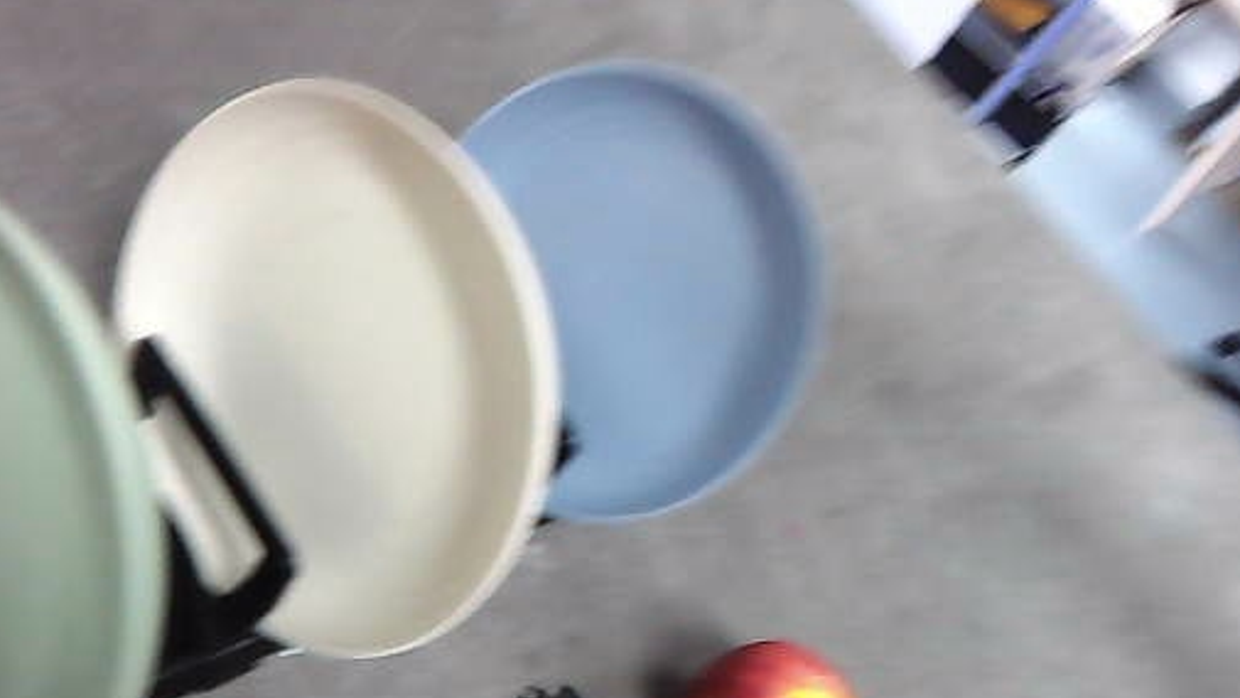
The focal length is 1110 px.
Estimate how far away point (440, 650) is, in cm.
48.7
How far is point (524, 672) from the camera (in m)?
0.50
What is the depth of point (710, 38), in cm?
83.6
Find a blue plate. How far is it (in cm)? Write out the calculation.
Pixel: (659, 205)
Opposite edges: (610, 65), (709, 489)
Span in the image = sqrt((709 - 610)^2 + (489 - 65)^2) = 435 px
Physical span ≈ 19.1 cm
Distance = focal length * physical span / span in the image = 1110 * 19.1 / 435 = 48.7 cm
